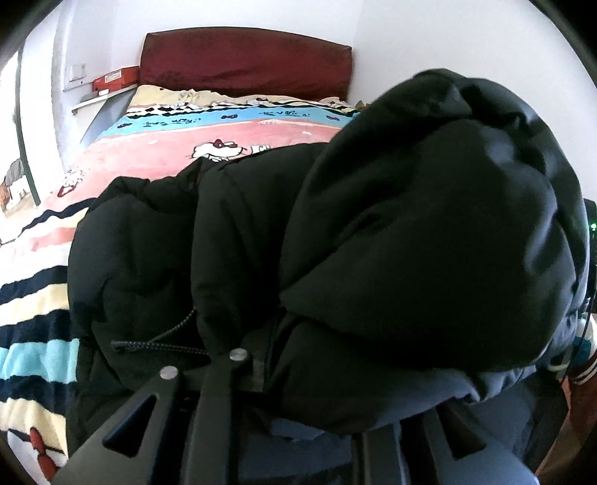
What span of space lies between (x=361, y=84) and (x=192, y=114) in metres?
1.212

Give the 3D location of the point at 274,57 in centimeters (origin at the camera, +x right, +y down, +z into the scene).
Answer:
(-13.0, -126.3, 108.1)

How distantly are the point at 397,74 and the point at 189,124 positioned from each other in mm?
1212

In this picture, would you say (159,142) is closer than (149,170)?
No

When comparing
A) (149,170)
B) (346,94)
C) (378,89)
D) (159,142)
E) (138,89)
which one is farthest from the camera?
(346,94)

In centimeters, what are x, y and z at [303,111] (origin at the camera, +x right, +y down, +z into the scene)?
(4.4, -74.8, 105.8)

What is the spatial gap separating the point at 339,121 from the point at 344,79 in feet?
2.104

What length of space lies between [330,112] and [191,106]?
2.577ft

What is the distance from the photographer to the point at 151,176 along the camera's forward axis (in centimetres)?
38.5

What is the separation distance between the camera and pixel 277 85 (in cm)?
122.3

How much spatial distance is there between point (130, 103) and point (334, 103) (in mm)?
1325

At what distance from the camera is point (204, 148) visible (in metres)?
0.545

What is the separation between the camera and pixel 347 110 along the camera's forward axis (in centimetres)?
120.8

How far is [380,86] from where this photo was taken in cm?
113.8

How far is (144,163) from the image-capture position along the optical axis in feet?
1.408

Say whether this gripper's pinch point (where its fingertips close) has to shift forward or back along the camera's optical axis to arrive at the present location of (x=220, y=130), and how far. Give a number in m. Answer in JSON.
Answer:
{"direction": "forward", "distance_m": 0.553}

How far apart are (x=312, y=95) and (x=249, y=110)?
672 mm

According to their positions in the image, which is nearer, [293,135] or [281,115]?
[293,135]

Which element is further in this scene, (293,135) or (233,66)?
(233,66)

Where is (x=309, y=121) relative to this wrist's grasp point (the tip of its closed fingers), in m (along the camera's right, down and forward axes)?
(0.072, -0.657, 0.831)

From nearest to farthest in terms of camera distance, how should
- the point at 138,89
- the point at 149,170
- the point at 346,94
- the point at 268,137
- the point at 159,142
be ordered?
the point at 149,170
the point at 159,142
the point at 268,137
the point at 138,89
the point at 346,94

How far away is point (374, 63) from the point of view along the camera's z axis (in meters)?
1.103

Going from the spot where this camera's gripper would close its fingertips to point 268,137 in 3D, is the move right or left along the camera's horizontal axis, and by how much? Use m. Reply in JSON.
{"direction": "left", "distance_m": 0.086}

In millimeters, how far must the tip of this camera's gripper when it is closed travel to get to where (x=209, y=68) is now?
1542

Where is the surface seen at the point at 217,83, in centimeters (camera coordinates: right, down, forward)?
(-48.2, -104.8, 107.9)

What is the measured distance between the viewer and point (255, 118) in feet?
2.811

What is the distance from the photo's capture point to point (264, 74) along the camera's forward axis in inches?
45.08
